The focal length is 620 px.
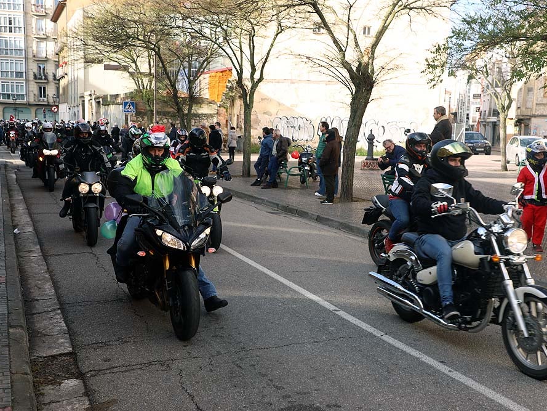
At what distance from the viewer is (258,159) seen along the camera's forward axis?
779 inches

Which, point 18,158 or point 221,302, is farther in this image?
point 18,158

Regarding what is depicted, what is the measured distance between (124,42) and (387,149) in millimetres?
13431

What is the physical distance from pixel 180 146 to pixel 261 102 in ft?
97.0

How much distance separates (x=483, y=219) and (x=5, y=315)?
29.6 feet

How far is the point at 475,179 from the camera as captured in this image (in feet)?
71.0

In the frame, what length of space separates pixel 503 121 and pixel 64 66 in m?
59.4

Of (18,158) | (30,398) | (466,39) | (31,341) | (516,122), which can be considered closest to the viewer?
(30,398)

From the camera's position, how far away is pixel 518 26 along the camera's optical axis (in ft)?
32.2

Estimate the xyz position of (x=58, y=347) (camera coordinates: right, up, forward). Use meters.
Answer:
(-1.75, -1.16, 5.08)

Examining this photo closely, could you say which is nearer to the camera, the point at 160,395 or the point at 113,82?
the point at 160,395

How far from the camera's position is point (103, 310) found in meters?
6.03

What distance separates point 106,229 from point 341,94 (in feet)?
119

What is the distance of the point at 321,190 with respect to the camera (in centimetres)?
1622

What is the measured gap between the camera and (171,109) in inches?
1501

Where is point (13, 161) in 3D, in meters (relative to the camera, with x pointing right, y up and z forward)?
(-11.81, 2.02, 28.44)

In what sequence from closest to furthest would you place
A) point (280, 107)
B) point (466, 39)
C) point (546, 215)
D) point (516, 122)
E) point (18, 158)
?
point (546, 215) < point (466, 39) < point (18, 158) < point (280, 107) < point (516, 122)

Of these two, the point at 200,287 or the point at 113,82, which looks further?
the point at 113,82

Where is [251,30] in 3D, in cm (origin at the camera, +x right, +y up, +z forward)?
(-66, 538, 1912)

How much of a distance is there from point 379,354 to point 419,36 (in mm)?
38581

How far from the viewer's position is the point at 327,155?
48.6ft

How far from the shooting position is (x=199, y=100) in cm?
3955

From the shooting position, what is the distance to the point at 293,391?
4.21m
